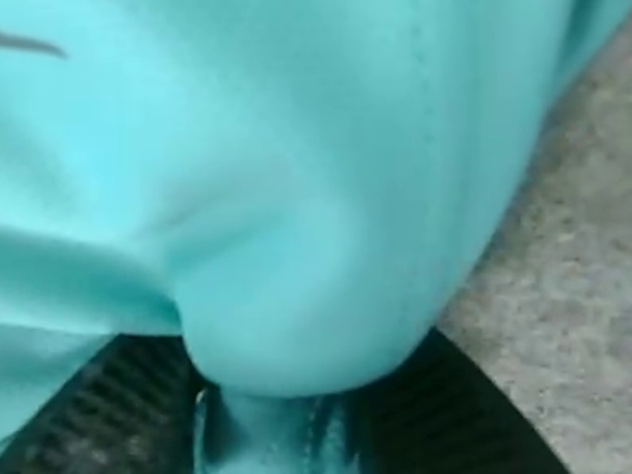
How far away from the viewer does point (x=136, y=380) sit? Measure in millimetres. Tell me briefly.
Answer:
102 millimeters.
Tell me the distance from the viewpoint to point (x=383, y=447). Measure in millimetres. Tell me briefly.
Answer:
Roughly 93 millimeters from the viewpoint.
Looking at this photo, what's the depth of point (x=206, y=350)? Measure in millimetres. Tell me briefly.
Answer:
Estimated at 110 millimeters.
What's the camera's distance to point (x=171, y=417)? Measure in millimetres. Tell me briefly.
Answer:
97 millimeters from the camera.
